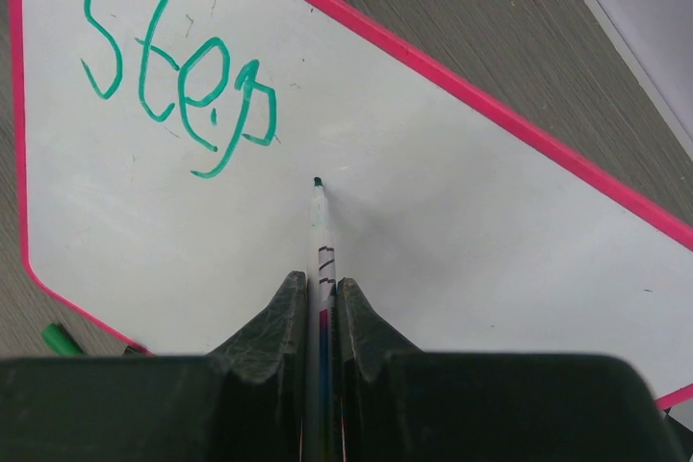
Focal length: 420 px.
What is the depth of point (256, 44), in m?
0.16
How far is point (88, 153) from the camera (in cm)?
21.7
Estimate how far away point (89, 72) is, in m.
0.19
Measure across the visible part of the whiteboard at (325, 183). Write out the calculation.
True span: about 31.4 cm
Endpoints: (18, 157), (664, 212)
Span in pixels = sqrt((664 - 18)^2 + (212 - 157)^2) = 648 px
